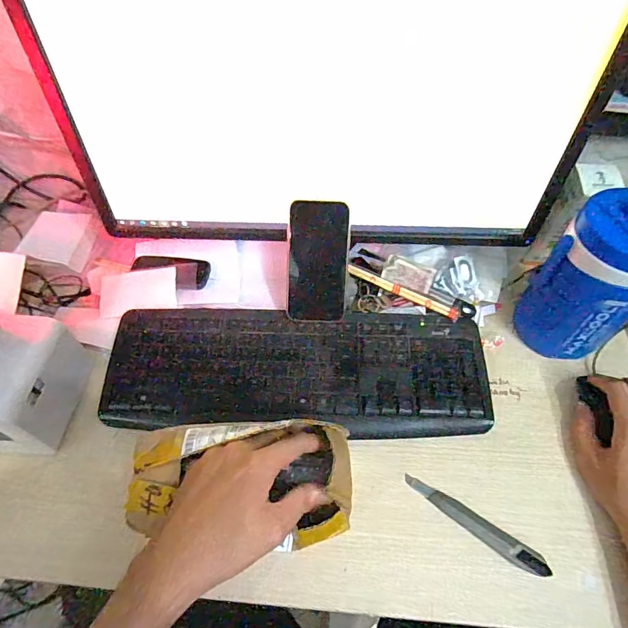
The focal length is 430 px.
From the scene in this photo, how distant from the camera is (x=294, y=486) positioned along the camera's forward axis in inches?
13.98

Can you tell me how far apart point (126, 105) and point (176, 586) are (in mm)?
460

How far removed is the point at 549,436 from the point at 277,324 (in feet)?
1.130

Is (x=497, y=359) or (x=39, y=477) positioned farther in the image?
(x=497, y=359)

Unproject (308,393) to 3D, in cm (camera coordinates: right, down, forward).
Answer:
(-0.7, 9.2, 49.3)

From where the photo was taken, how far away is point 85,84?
42.8 centimetres

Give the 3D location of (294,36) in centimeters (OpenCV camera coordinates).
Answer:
(-2.2, -32.0, 49.4)

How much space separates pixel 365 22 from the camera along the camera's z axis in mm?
480

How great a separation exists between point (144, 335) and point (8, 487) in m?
0.213

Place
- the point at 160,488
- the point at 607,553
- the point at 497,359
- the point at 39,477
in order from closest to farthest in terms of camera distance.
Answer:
the point at 160,488, the point at 607,553, the point at 39,477, the point at 497,359

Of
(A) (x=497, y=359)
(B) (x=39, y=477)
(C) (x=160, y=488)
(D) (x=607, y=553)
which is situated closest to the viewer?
(C) (x=160, y=488)

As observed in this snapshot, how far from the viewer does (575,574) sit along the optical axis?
0.406 metres

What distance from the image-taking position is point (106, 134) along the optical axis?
0.468 m

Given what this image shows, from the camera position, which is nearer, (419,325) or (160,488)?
(160,488)

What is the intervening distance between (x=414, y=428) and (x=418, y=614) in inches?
6.76

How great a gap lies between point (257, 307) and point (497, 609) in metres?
0.409

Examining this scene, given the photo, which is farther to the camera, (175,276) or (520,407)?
(175,276)

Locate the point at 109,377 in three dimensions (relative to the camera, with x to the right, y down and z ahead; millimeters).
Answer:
(-243, 75, 506)

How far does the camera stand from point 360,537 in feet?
1.414

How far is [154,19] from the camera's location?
0.430 meters

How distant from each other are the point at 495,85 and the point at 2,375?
1.961 feet

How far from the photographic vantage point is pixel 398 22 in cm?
46.9

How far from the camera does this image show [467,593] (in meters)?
0.406
